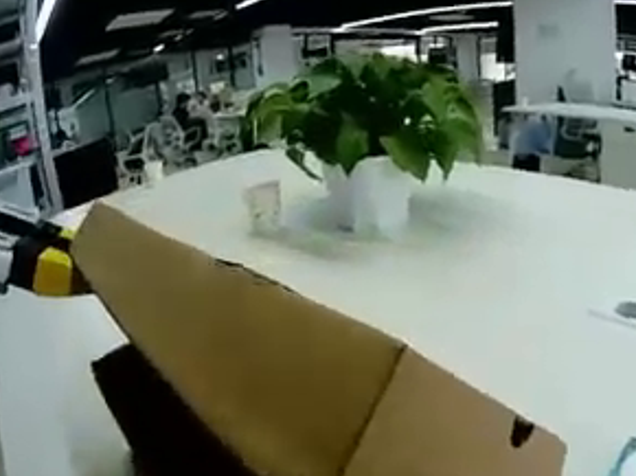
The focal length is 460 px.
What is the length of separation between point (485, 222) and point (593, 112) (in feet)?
9.40

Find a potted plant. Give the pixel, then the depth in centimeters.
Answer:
(367, 143), 63.8 centimeters

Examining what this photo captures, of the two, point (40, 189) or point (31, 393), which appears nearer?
point (31, 393)

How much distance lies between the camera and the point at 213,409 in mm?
99

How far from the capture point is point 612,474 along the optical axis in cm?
19.4

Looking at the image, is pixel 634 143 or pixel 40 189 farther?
pixel 634 143

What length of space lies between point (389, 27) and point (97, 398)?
6373mm

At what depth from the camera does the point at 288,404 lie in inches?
3.49

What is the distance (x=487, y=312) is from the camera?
0.48 meters

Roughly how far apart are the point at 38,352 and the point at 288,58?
643.0cm

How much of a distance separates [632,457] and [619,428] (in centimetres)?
10.7

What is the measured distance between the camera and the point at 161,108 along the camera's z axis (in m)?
6.47

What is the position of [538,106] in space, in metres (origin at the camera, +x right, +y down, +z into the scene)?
(1.796, -1.159, 3.486)

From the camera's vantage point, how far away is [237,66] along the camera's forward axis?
6621 mm

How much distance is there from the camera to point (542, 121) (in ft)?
12.82

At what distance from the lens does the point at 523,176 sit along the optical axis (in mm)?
1060

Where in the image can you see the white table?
(560, 275)

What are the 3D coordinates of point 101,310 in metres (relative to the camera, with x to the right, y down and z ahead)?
(-0.326, 0.097, 0.634)

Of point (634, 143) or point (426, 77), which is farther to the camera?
point (634, 143)
